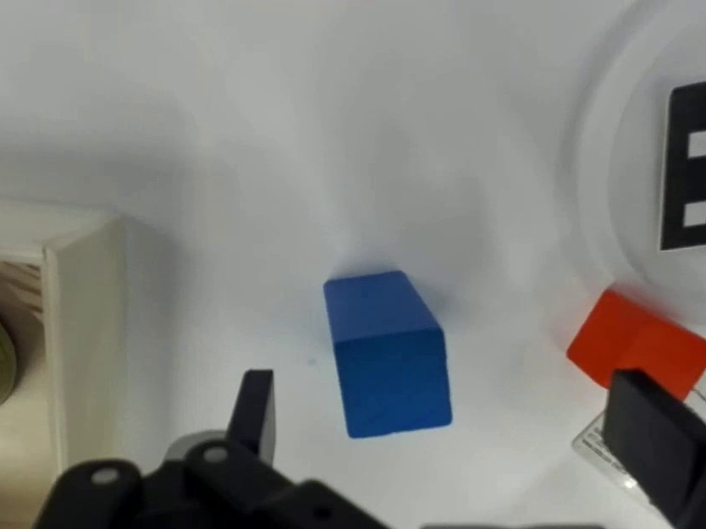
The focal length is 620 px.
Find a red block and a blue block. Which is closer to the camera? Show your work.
Red block: pixel (627, 339), depth: about 20.4 cm
Blue block: pixel (383, 324), depth: about 17.7 cm
Compare the depths: 17.7 < 20.4
Answer: blue block
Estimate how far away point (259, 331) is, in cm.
22.9
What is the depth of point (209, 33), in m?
0.196
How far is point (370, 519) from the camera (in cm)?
9.0
